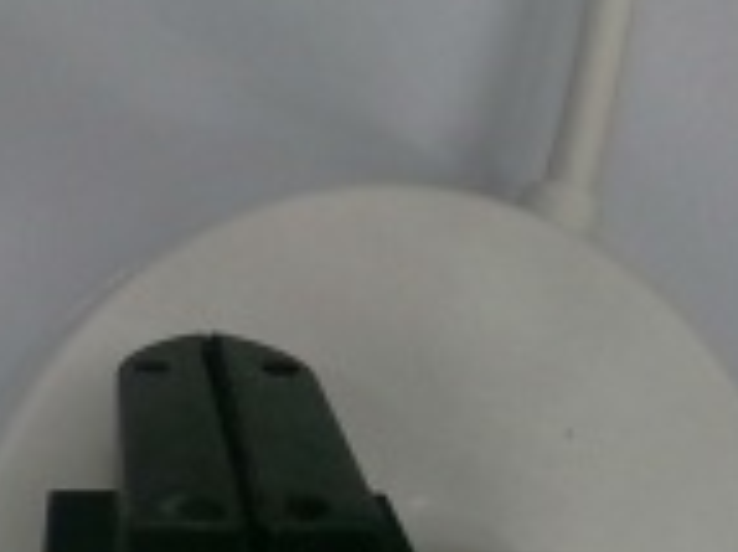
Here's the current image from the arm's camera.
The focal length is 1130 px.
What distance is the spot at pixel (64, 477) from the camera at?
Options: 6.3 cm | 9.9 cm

9.9 cm

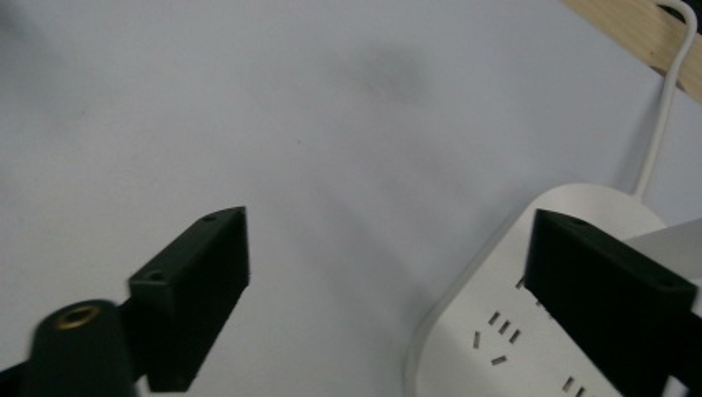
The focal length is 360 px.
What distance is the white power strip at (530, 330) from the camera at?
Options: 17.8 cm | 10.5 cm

17.8 cm

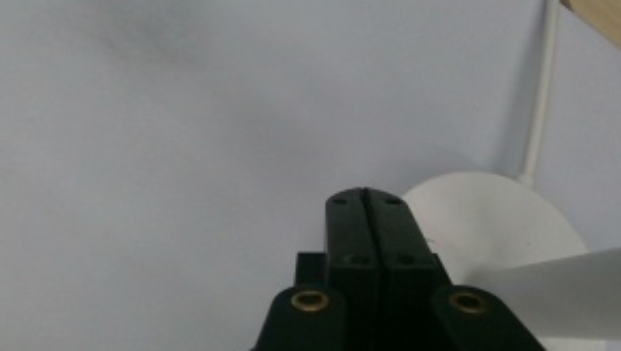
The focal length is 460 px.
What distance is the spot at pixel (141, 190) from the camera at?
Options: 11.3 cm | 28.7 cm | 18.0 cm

18.0 cm

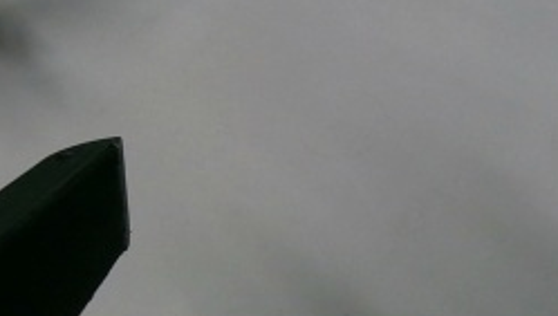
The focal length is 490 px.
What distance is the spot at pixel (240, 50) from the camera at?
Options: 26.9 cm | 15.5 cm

26.9 cm

